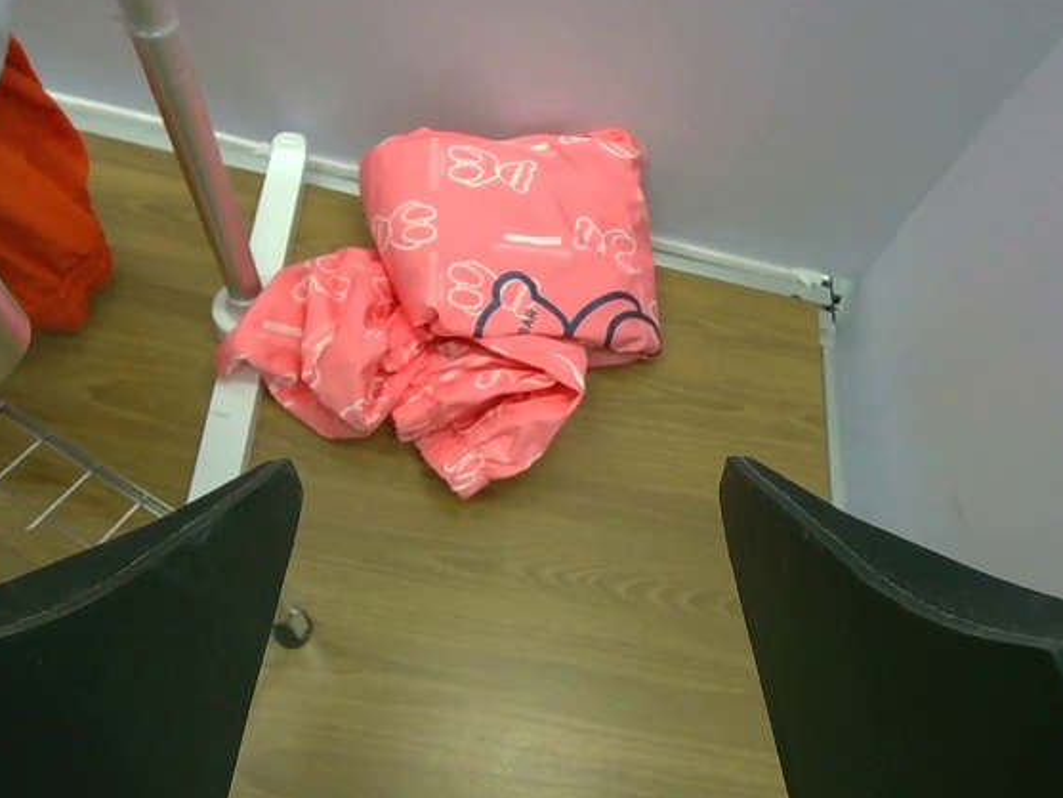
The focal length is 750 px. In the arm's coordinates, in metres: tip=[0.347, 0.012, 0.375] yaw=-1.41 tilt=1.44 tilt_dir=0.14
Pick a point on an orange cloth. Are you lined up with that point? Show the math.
Orange cloth: at (20, 193)
Spot straight below the gripper: (428, 732)
Offset right in the image ≈ -0.263 m
Offset up in the image ≈ 0.263 m
Image right, in the arm's axes = (cos(yaw), sin(yaw)) = (cos(-1.41), sin(-1.41)) = (0.160, -0.987)
Image up, in the arm's axes = (-sin(yaw), cos(yaw)) = (0.987, 0.160)
Move = offset right × image right + offset up × image up = -0.263 × (0.160, -0.987) + 0.263 × (0.987, 0.160) = (0.218, 0.302) m
Goal = tip + move = (0.347, 0.012) + (0.218, 0.302) = (0.565, 0.314) m
Distance to move = √(0.218² + 0.302²) = 0.372 m
Lined up (within 0.02 m)? 0.372 ≥ 0.02, so no
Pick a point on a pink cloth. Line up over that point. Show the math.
Pink cloth: at (506, 279)
Spot straight below the gripper: (428, 732)
Offset right in the image ≈ 0.032 m
Offset up in the image ≈ 0.289 m
Image right, in the arm's axes = (cos(yaw), sin(yaw)) = (cos(-1.41), sin(-1.41)) = (0.160, -0.987)
Image up, in the arm's axes = (-sin(yaw), cos(yaw)) = (0.987, 0.160)
Move = offset right × image right + offset up × image up = 0.032 × (0.160, -0.987) + 0.289 × (0.987, 0.160) = (0.290, 0.015) m
Goal = tip + move = (0.347, 0.012) + (0.290, 0.015) = (0.637, 0.027) m
Distance to move = √(0.290² + 0.015²) = 0.290 m
Lined up already (within 0.02 m)? 0.290 ≥ 0.02, so no
